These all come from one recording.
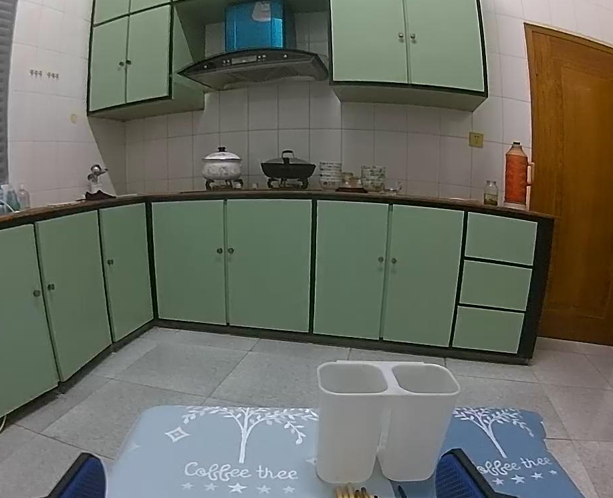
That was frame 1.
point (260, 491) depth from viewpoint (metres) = 0.4
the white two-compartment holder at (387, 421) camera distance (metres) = 0.4
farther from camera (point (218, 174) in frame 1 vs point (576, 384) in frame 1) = point (218, 174) in frame 1
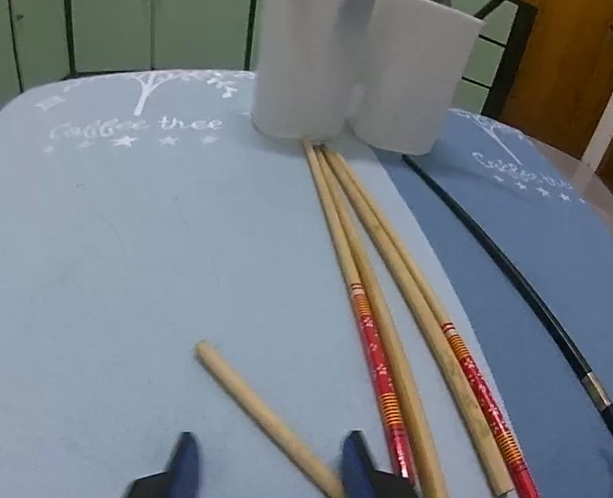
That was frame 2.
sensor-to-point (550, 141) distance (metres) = 2.3
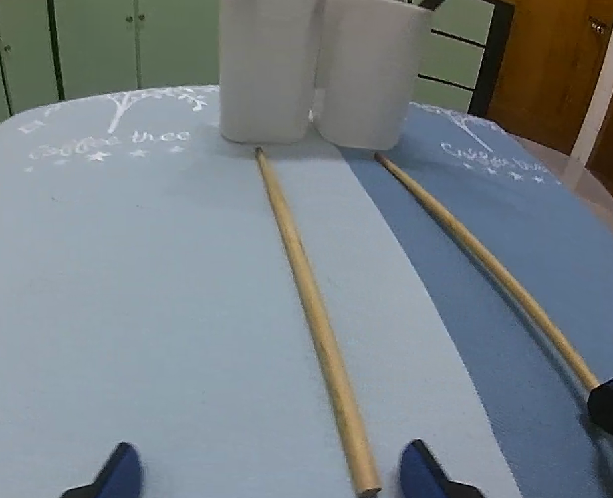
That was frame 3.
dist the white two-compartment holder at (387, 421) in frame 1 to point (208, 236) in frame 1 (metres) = 1.9
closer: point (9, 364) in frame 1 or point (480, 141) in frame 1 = point (9, 364) in frame 1
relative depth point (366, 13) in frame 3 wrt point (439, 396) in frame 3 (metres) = 0.1
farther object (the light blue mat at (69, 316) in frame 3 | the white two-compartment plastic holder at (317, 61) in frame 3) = white two-compartment plastic holder
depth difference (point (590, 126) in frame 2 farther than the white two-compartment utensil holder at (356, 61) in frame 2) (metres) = 1.9
